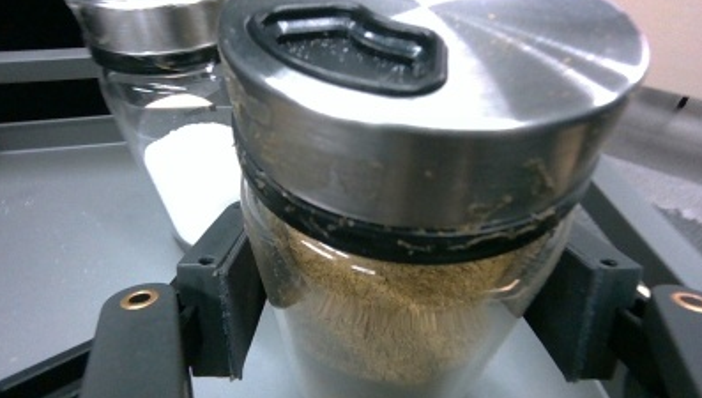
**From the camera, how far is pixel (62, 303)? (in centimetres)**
18.5 centimetres

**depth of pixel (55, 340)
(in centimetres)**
17.2 centimetres

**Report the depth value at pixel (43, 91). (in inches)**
9.8 inches

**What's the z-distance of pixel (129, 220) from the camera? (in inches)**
8.7 inches

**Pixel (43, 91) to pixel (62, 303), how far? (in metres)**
0.149 metres

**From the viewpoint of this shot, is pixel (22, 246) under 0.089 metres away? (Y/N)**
N

